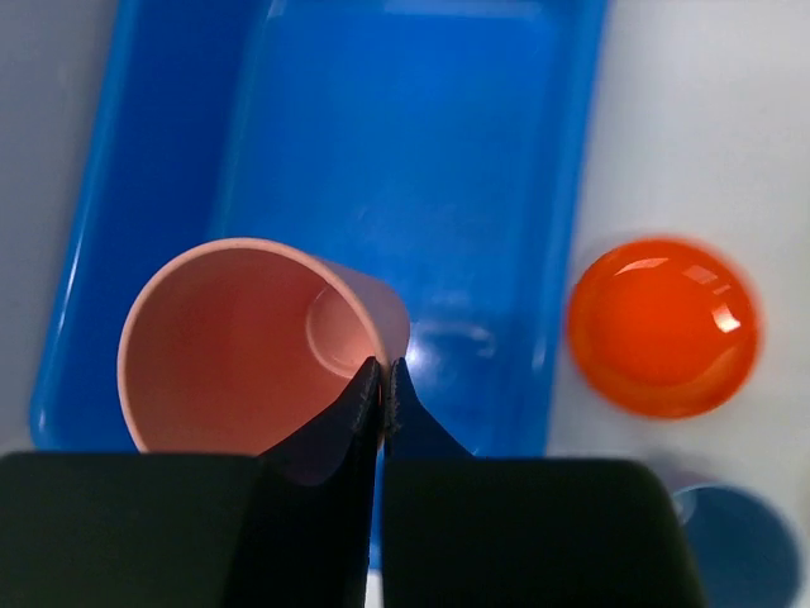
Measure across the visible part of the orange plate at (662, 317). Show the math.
Real size ≈ 14.9 cm
Opposite edges: (663, 238), (663, 417)
Size in pixels = 417 − 238 = 179 px
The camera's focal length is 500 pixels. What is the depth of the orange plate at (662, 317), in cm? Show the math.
Depth = focal length × real size ÷ size in pixels = 500 × 14.9 ÷ 179 = 41.6 cm
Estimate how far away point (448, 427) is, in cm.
45.1
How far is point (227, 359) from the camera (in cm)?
18.8
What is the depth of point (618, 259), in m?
0.423
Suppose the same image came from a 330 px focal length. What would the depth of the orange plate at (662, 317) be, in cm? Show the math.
Depth = focal length × real size ÷ size in pixels = 330 × 14.9 ÷ 179 = 27.5 cm
